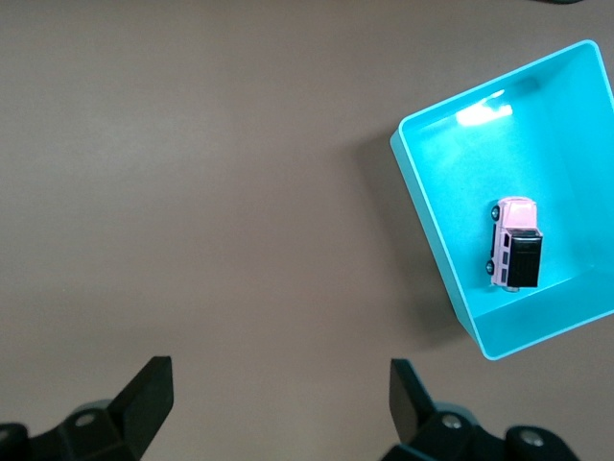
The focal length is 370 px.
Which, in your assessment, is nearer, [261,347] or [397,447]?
[397,447]

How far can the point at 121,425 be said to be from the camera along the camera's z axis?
0.368ft

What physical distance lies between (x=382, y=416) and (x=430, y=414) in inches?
20.51

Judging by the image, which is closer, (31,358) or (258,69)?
(258,69)

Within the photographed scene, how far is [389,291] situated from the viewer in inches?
21.67

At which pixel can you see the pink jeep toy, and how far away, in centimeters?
(516,242), 48.9 centimeters

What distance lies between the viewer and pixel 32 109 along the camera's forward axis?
1.699ft

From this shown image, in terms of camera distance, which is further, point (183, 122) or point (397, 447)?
point (183, 122)

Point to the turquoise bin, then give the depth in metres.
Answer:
(427, 212), 0.464 metres

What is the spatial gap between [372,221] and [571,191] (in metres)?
0.29

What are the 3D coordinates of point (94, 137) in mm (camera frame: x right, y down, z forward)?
(-305, -134, 523)

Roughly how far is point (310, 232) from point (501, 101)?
32.5 cm

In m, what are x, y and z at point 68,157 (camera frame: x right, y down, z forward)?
(-0.344, -0.106, 0.526)

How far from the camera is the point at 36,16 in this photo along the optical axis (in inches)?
19.82

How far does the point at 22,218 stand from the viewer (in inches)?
21.09

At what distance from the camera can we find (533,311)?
50.6 cm

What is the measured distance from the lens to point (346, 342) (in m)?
0.56

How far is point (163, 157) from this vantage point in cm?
52.6

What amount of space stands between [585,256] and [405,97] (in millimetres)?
354
